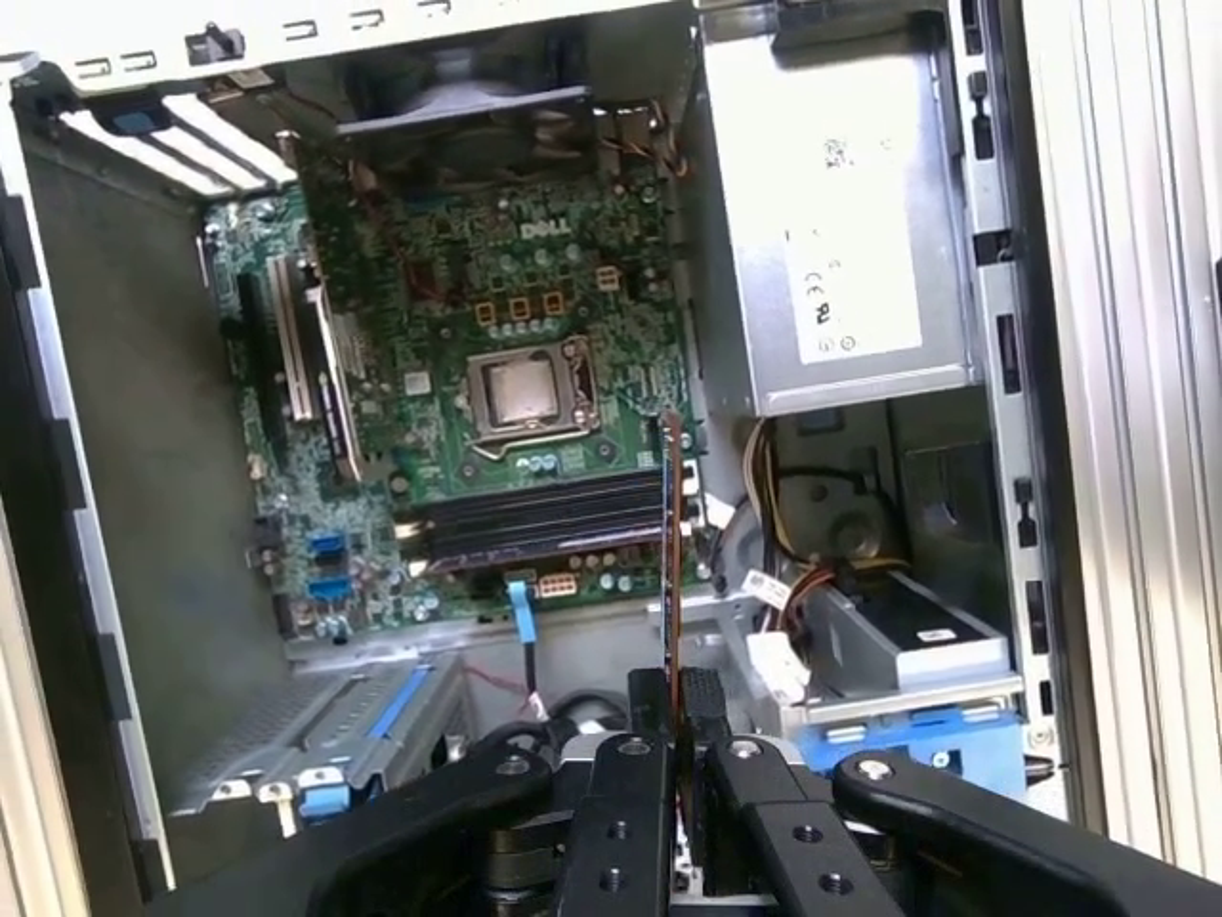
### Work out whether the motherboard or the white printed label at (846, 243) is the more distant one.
The motherboard.

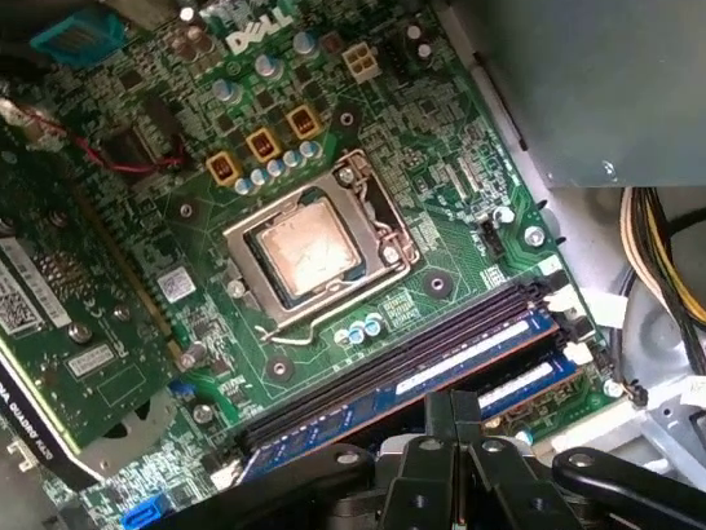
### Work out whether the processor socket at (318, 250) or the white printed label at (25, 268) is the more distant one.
The processor socket.

